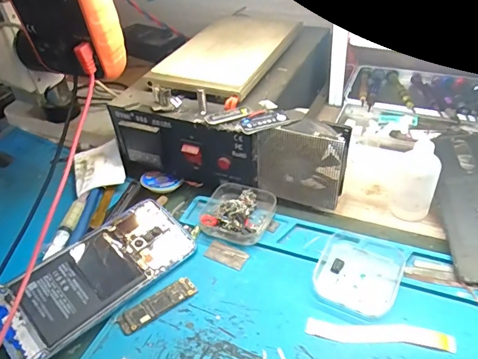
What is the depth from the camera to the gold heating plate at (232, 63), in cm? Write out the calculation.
Opposite edges: (144, 77), (301, 23)
Physical span across the line of sight ~ 18.8 cm
Apparent span = sqrt((301 - 144)**2 + (77 - 23)**2) = 166 px
Focal length ~ 420 px
Distance = focal length * physical span / apparent span = 420 * 18.8 / 166 = 47.6 cm
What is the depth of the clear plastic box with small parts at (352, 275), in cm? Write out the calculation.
Opposite edges: (317, 262), (399, 287)
Physical span across the line of sight ~ 7.0 cm
Apparent span = sqrt((399 - 317)**2 + (287 - 262)**2) = 86 px
Distance = focal length * physical span / apparent span = 420 * 7.0 / 86 = 34.2 cm
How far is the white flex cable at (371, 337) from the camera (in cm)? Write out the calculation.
Opposite edges: (305, 327), (455, 341)
Physical span across the line of sight ~ 11.0 cm
Apparent span = sqrt((455 - 305)**2 + (341 - 327)**2) = 151 px
Distance = focal length * physical span / apparent span = 420 * 11.0 / 151 = 30.6 cm
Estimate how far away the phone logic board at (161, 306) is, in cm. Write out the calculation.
Opposite edges: (120, 327), (192, 282)
Physical span across the line of sight ~ 6.9 cm
Apparent span = sqrt((192 - 120)**2 + (327 - 282)**2) = 85 px
Distance = focal length * physical span / apparent span = 420 * 6.9 / 85 = 34.1 cm
